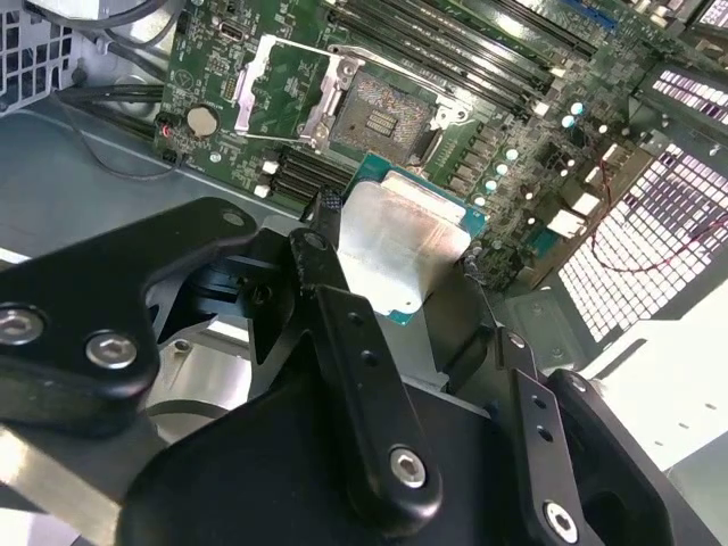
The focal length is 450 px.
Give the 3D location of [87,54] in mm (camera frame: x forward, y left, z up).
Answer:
(305, 188, 148)

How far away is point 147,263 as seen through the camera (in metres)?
0.079

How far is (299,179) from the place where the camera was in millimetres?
336

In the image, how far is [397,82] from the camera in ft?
0.964

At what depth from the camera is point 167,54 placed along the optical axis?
0.994 ft

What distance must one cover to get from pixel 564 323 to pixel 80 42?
377 millimetres

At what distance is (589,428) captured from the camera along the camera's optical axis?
102mm

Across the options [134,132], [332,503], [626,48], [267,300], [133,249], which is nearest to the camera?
[332,503]

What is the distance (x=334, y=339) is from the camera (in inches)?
3.10

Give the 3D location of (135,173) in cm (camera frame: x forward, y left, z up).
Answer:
(30.6, 15.4, 6.7)

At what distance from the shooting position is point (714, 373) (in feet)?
1.553

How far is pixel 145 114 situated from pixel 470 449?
0.340 meters

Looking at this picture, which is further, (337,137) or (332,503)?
(337,137)

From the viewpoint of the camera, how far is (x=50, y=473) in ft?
0.182

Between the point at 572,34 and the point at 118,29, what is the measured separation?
29.0 centimetres

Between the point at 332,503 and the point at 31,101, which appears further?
the point at 31,101

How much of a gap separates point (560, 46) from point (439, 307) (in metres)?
0.225

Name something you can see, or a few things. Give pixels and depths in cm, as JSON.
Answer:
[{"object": "chip", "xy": [397, 245], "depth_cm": 14.5}]
